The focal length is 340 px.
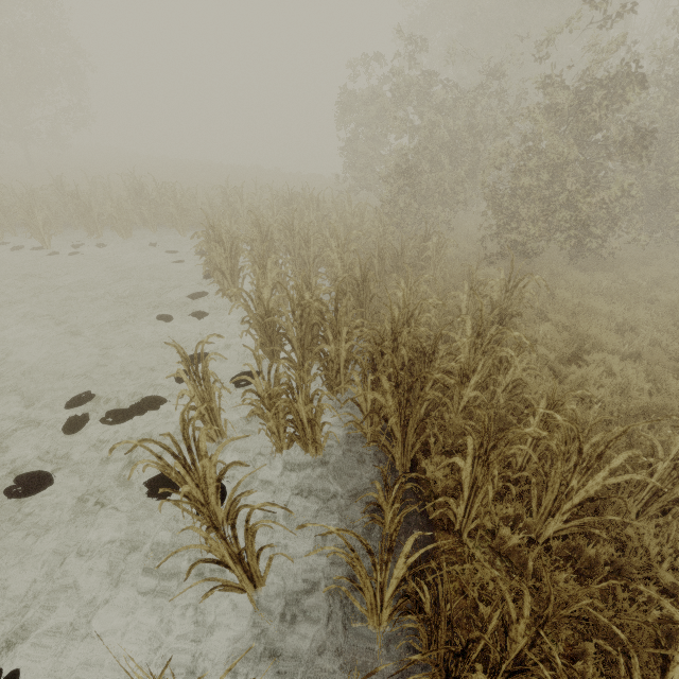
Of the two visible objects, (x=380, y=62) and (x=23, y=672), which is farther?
(x=380, y=62)

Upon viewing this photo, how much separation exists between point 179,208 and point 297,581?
42.4 feet

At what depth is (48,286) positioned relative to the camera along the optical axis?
9.55 meters

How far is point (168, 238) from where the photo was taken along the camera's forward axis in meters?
13.2

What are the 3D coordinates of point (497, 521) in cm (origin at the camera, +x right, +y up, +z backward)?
(166, -192, -358)

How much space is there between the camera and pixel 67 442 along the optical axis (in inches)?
205

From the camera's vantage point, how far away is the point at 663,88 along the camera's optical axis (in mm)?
8961

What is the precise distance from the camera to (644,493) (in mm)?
3615

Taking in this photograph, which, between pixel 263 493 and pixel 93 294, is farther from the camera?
pixel 93 294

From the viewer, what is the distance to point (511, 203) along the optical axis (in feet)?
30.8

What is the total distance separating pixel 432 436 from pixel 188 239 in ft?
39.9

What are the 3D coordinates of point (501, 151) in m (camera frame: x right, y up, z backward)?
(4.37, 5.09, -9.18)

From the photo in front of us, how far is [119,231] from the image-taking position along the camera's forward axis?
12570 mm

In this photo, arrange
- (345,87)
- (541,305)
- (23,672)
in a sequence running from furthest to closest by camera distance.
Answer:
(345,87), (541,305), (23,672)

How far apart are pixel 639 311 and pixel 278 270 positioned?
829 cm

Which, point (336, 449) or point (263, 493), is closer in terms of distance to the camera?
point (263, 493)

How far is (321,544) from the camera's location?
152 inches

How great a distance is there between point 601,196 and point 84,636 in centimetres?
1194

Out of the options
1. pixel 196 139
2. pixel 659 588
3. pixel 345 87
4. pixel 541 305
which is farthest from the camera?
pixel 196 139

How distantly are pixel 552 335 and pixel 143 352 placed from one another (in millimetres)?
8492
